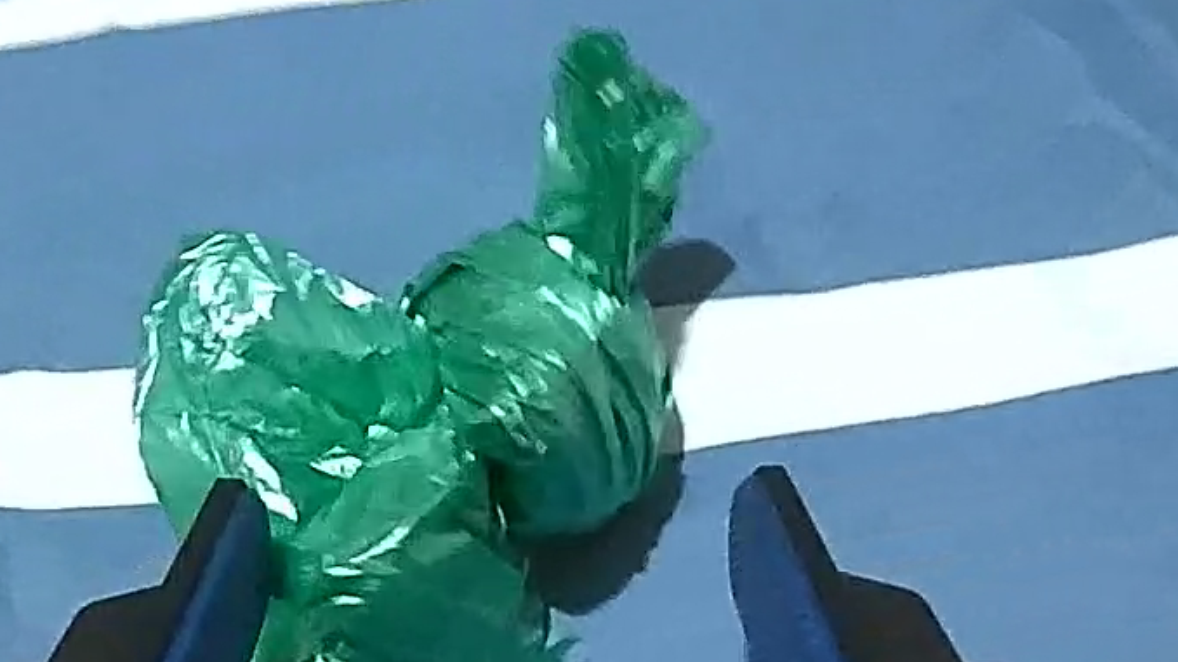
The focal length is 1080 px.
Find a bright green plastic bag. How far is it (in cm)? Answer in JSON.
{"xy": [471, 419], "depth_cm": 12.5}
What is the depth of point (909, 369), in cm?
17.0
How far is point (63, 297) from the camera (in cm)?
19.1
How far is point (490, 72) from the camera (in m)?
0.23
